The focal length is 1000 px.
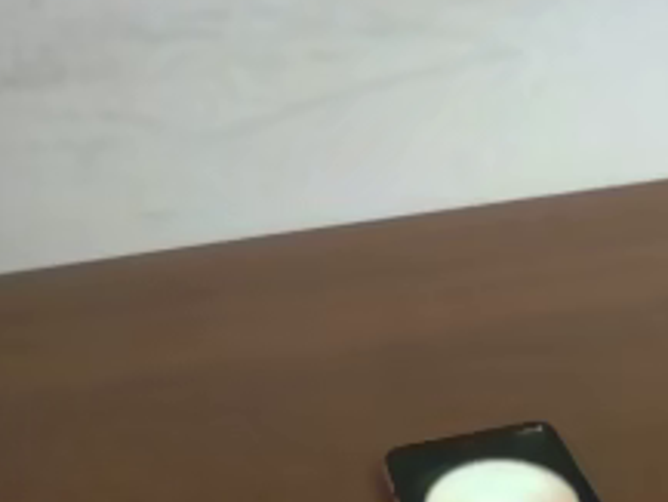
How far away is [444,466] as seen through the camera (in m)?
0.386

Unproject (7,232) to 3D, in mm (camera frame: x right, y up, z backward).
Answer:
(-196, 10, -605)

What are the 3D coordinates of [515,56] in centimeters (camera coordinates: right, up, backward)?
(10.6, 11.1, -59.8)

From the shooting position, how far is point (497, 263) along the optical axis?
1.841 feet

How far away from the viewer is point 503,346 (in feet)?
1.575

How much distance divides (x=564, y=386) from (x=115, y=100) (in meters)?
0.303

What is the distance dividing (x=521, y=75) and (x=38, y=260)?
1.021 ft

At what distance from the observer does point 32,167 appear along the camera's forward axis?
0.591 m

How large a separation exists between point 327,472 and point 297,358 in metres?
0.096

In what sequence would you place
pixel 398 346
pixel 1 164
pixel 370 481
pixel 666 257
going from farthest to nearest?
1. pixel 1 164
2. pixel 666 257
3. pixel 398 346
4. pixel 370 481

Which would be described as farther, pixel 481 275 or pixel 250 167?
pixel 250 167

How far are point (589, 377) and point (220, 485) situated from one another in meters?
0.172

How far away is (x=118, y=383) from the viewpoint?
486mm

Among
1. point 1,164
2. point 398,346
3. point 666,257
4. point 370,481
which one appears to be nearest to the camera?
point 370,481

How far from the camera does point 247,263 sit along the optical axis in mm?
598

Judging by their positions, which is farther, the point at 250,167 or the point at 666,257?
the point at 250,167

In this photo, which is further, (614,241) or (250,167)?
(250,167)

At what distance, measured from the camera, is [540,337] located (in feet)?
1.582

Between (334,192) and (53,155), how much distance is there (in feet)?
0.547

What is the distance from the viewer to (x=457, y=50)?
0.593m

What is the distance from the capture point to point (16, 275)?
2.023ft

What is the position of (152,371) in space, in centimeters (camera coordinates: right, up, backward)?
(-9.0, -6.0, -49.5)

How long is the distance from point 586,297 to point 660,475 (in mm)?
149
